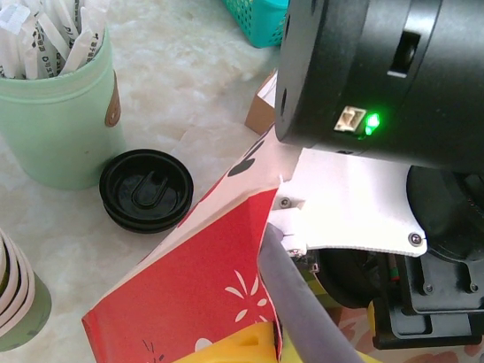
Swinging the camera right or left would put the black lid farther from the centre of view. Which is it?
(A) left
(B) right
B
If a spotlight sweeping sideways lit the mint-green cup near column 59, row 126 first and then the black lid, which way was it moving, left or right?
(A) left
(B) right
B
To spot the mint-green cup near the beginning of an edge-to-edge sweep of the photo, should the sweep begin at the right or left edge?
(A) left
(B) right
A
